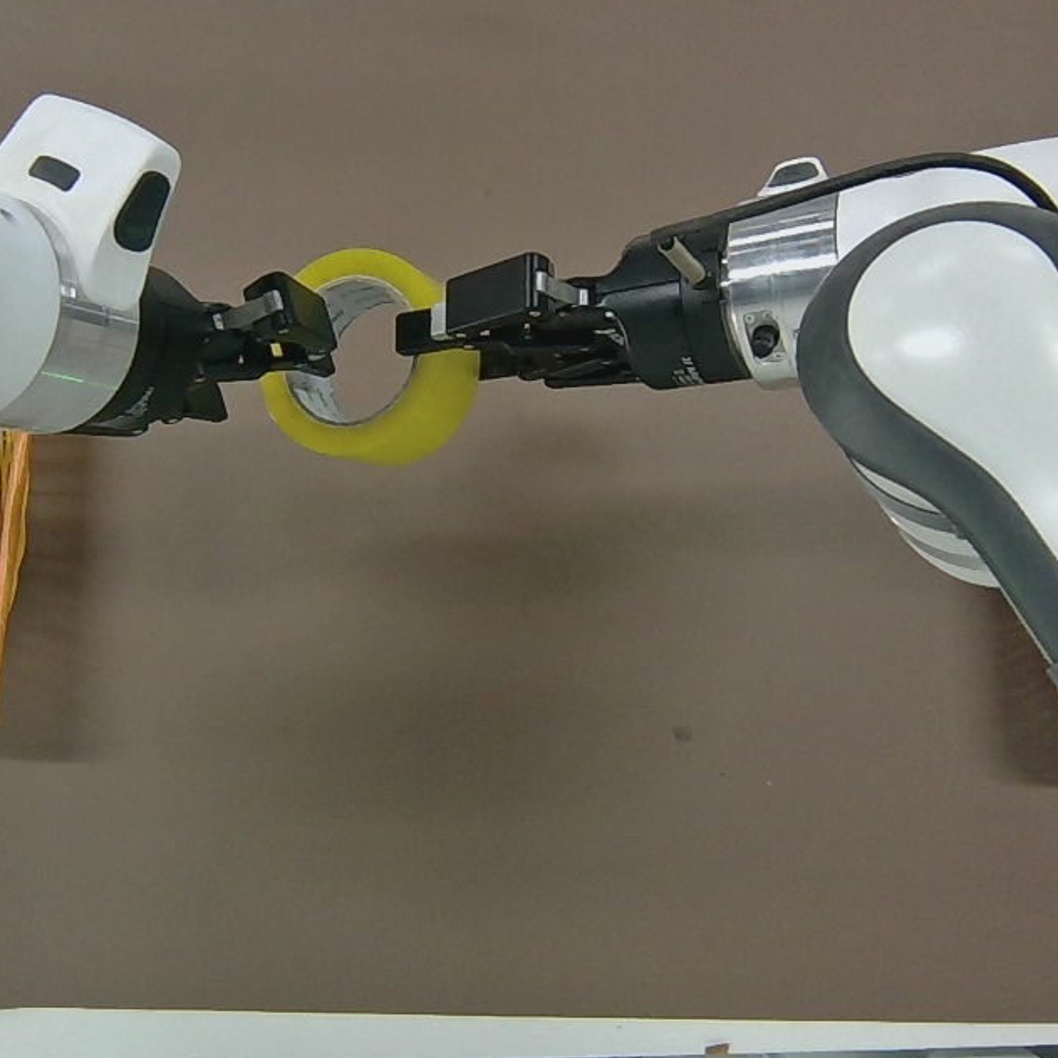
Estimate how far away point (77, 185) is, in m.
0.429
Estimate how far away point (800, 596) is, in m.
0.847
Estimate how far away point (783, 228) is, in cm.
48.4
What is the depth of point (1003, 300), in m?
0.342
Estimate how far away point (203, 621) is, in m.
0.845
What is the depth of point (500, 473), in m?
0.852
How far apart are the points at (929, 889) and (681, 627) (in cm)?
25.7
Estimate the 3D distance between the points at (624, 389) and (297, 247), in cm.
26.8
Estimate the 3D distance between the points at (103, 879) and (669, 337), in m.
0.593
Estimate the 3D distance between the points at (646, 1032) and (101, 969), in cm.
39.0
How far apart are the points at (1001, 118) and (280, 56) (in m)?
0.554
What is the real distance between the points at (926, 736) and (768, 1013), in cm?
22.8
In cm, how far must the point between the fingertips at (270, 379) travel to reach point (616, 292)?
20.9
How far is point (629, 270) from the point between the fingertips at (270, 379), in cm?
21.6
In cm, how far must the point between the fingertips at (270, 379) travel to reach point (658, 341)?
22.5
